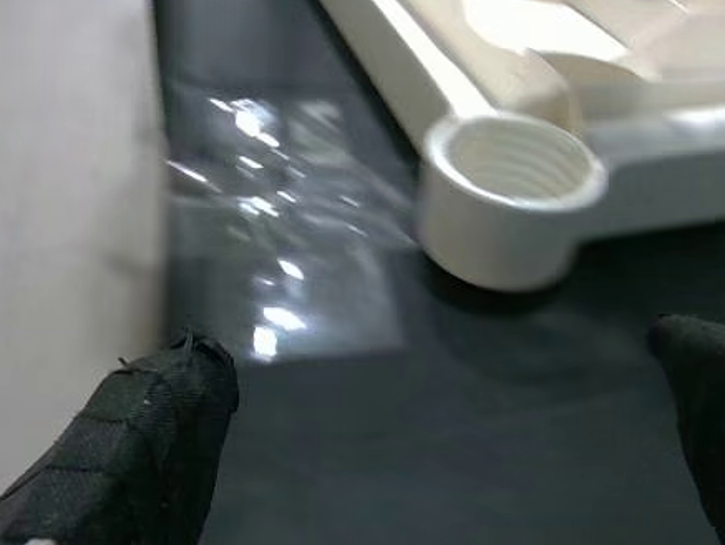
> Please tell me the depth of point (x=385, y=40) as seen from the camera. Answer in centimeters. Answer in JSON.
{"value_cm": 30.3}
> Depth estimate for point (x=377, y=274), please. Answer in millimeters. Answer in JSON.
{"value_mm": 225}
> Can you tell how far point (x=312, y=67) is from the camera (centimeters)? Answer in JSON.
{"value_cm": 34.1}
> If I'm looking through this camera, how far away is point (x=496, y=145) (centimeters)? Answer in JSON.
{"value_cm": 22.8}
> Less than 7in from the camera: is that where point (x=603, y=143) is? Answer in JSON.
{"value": false}
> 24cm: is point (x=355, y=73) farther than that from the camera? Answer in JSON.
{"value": true}
